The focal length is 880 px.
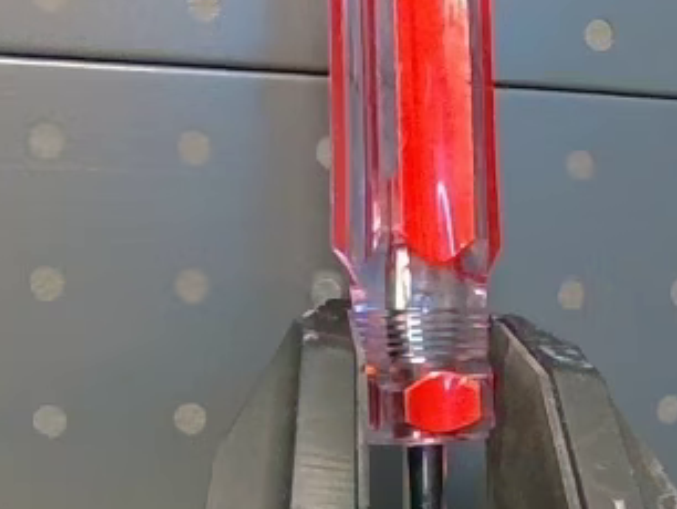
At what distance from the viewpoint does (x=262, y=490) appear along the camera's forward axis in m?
0.083

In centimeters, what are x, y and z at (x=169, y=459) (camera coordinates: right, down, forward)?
(-3.1, 3.8, 15.7)

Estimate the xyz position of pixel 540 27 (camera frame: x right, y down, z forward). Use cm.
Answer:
(3.6, -4.1, 15.8)

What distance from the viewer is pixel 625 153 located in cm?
16.3

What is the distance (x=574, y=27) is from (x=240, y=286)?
7.7cm

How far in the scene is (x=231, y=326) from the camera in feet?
0.510

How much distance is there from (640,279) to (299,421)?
0.099 meters

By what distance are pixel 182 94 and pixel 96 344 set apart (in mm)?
46

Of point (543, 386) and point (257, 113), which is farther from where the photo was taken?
point (257, 113)

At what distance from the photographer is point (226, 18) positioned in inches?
5.85

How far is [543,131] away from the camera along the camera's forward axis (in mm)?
160

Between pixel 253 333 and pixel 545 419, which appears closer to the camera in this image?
pixel 545 419

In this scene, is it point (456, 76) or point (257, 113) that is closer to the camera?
point (456, 76)

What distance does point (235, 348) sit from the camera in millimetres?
156

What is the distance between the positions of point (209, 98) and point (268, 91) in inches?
0.40

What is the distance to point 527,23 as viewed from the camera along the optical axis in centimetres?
15.7

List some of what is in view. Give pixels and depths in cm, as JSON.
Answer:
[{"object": "red-handled screwdriver", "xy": [412, 94], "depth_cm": 11.5}]

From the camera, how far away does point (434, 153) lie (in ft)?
0.373
